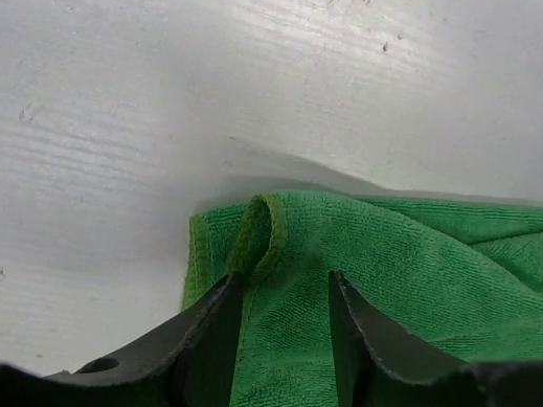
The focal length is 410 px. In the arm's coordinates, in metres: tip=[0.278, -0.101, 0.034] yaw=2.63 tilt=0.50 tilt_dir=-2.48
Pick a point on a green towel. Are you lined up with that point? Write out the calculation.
Green towel: pixel (487, 280)
Where the gripper would land: (282, 266)
Error right in the picture ≈ 0.088 m
Error up in the picture ≈ -0.014 m
Picture right, in the arm's axes = (cos(yaw), sin(yaw)) = (cos(2.63), sin(2.63)) = (-0.872, 0.490)
Picture up, in the arm's axes = (-sin(yaw), cos(yaw)) = (-0.490, -0.872)
Move = error right × picture right + error up × picture up = 0.088 × (-0.872, 0.490) + (-0.014) × (-0.490, -0.872) = (-0.070, 0.055) m
New position = tip + move = (0.278, -0.101) + (-0.070, 0.055) = (0.208, -0.046) m
Distance to move = √((-0.070)² + 0.055²) = 0.089 m
Lined up (within 0.02 m)? 0.089 ≥ 0.02, so no
